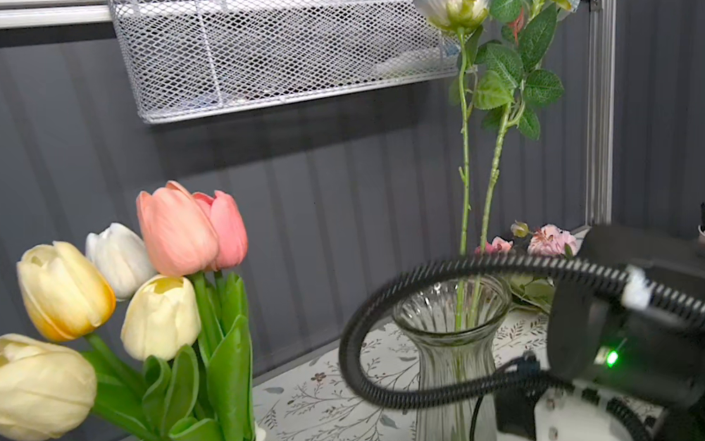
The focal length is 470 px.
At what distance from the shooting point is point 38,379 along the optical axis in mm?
218

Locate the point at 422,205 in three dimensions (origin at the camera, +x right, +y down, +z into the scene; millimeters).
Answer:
(119, -23, 765)

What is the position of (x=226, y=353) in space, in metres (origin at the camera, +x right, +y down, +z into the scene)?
(-0.065, 0.068, 0.282)

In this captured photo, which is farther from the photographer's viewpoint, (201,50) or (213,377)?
(201,50)

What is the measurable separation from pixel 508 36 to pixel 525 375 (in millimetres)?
337

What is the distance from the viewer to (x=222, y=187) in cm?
63.6

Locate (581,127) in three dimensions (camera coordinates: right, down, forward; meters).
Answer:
(0.456, -0.174, 0.870)

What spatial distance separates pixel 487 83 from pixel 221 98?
0.26 metres

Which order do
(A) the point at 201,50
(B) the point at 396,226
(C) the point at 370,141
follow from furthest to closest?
(B) the point at 396,226
(C) the point at 370,141
(A) the point at 201,50

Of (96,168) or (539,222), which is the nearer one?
(96,168)

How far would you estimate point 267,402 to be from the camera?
653 millimetres

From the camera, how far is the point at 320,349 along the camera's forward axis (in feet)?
2.39

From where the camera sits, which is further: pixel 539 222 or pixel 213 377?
pixel 539 222

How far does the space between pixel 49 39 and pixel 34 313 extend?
14.49 inches

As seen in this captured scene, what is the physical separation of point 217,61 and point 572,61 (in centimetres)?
63.4

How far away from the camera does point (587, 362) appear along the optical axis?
168mm

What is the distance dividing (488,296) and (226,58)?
34.0 centimetres

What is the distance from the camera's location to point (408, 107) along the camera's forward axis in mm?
710

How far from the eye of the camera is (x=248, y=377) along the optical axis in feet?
1.06

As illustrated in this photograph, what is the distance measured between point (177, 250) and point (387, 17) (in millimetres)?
428

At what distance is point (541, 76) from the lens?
14.79 inches

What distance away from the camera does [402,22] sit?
1.947ft

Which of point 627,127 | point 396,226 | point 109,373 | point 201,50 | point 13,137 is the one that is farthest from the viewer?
point 627,127
